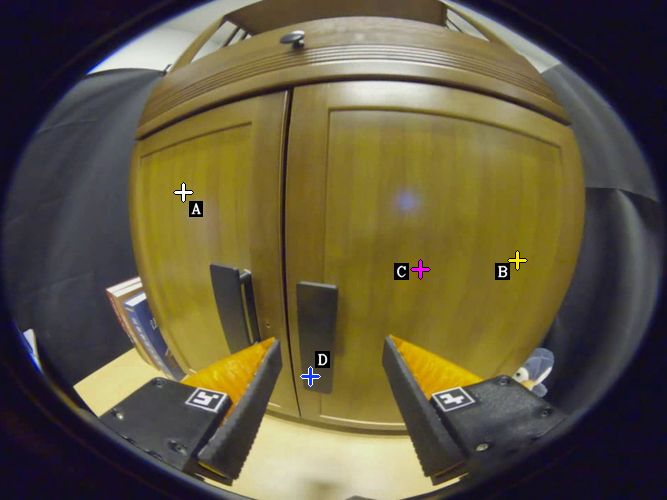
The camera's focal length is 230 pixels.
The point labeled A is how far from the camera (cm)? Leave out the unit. 19.6
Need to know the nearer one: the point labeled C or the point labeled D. point labeled C
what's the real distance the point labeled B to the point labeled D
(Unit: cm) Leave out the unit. 22.7
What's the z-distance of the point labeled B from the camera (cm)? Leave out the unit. 13.6
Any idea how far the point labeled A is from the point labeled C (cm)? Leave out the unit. 25.1
